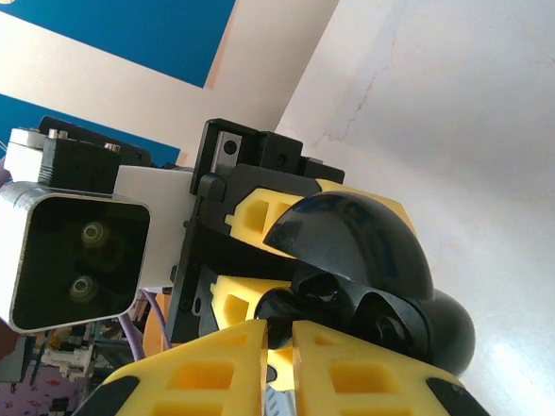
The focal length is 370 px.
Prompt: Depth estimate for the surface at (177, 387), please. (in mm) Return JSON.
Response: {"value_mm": 66}

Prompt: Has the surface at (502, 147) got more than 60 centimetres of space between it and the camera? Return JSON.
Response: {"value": false}

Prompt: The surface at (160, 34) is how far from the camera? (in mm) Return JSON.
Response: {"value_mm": 563}

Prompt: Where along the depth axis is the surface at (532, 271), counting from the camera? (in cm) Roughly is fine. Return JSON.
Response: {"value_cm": 21}

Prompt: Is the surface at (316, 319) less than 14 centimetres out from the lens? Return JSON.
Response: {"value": true}

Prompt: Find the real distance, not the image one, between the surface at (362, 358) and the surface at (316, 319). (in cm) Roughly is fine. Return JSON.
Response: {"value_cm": 3}

